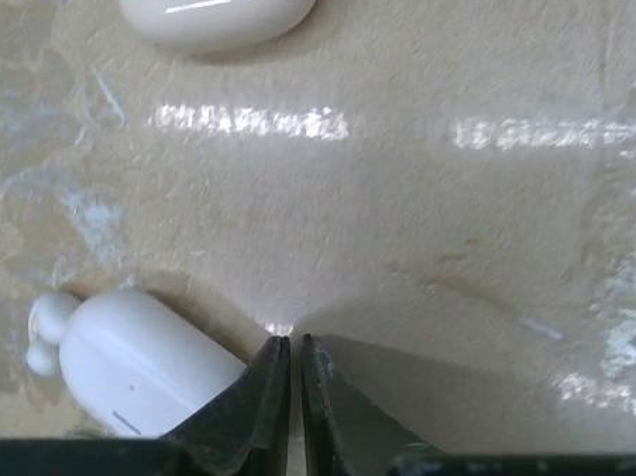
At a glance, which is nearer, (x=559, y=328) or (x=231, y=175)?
(x=559, y=328)

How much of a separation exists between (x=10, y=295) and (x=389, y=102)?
0.14 metres

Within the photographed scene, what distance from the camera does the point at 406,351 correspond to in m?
0.14

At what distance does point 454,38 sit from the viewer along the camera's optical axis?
0.439 ft

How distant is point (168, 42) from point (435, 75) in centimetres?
6.6

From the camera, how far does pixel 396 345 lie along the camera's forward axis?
0.14 metres

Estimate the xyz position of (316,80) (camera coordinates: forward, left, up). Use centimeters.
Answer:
(14.5, 0.0, 4.0)

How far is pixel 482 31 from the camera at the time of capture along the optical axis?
132 mm

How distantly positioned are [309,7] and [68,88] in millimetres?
83

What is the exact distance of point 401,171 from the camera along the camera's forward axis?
140 mm

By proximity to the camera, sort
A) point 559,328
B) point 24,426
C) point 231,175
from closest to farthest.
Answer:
1. point 559,328
2. point 231,175
3. point 24,426

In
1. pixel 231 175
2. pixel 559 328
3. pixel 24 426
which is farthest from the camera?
pixel 24 426

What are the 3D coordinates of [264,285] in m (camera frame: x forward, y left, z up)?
(0.154, 0.015, -0.013)

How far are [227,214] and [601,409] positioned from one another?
0.349 feet

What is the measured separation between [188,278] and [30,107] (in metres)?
0.08

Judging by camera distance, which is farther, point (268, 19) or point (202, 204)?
point (202, 204)

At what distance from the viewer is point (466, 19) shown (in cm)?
13.3

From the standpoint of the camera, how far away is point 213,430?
0.264 feet

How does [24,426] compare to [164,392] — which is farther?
[24,426]

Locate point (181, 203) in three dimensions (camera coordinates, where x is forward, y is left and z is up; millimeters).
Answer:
(160, 40, 10)

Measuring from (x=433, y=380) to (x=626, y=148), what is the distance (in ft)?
0.23

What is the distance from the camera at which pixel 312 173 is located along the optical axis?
14.7 cm

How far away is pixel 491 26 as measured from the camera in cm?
13.1
